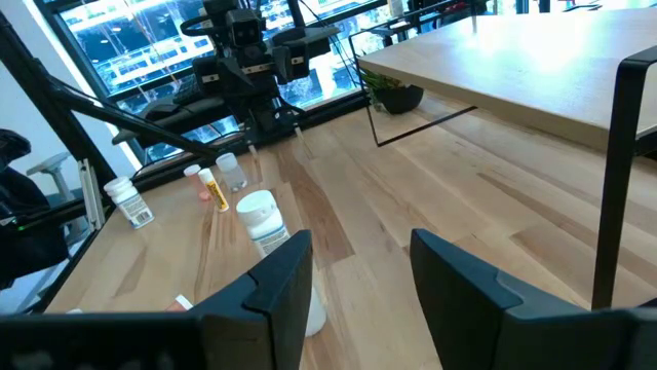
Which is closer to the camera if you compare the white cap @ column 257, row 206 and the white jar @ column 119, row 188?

The white cap

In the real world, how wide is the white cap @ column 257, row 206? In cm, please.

4.1 centimetres

